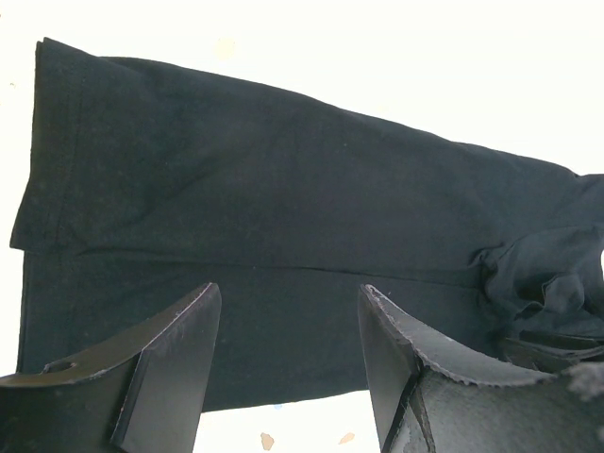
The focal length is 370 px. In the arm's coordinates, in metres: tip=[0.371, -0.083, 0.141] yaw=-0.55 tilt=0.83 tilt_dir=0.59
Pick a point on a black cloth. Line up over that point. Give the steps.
Black cloth: at (179, 178)
Spot straight below the gripper: (218, 246)
Error right in the image ~ -0.026 m
Error up in the image ~ 0.048 m
Image right, in the arm's axes = (cos(yaw), sin(yaw)) = (cos(-0.55), sin(-0.55)) = (0.853, -0.523)
Image up, in the arm's axes = (-sin(yaw), cos(yaw)) = (0.523, 0.853)
Move = error right * image right + error up * image up = -0.026 * (0.853, -0.523) + 0.048 * (0.523, 0.853) = (0.003, 0.055) m
Goal = tip + move = (0.371, -0.083) + (0.003, 0.055) = (0.374, -0.028) m
Length of the move = sqrt(0.003**2 + 0.055**2) = 0.055 m
Already lined up (within 0.02 m)? 0.055 >= 0.02, so no
